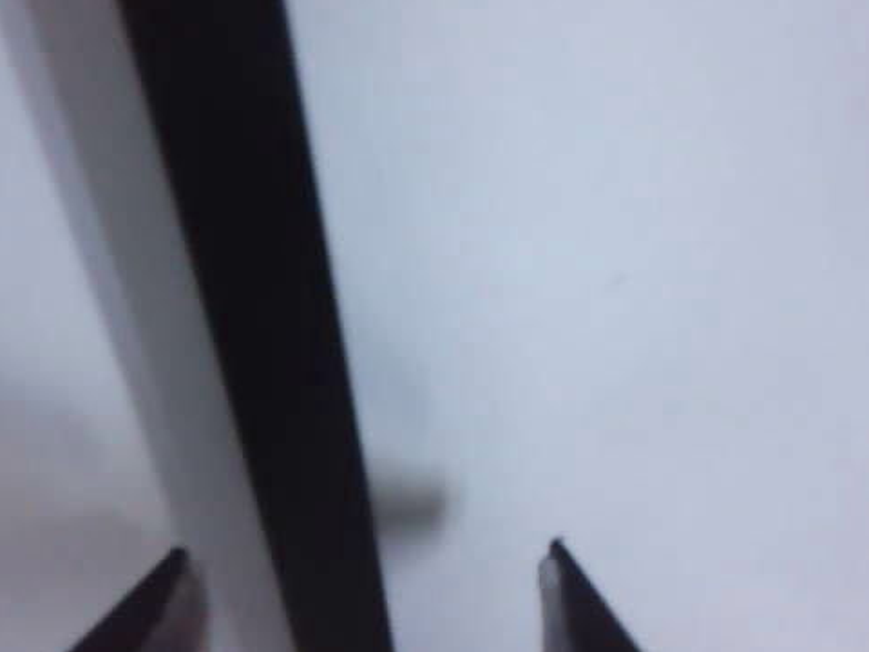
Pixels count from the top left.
Operator: The handle at x=241, y=261 is the target. How far do I shift sideways and vertically to align? Answer in a sentence.
Robot: To aim the arm at the handle at x=241, y=261, jog it 1.4 cm left and 3.3 cm up.
Operator: how far do the fingers have to go forward to get to the handle at x=241, y=261
Answer in a sentence.
Robot: Only counting the approach direction, the handle at x=241, y=261 is forward of the fingertip plane by 1.4 cm.
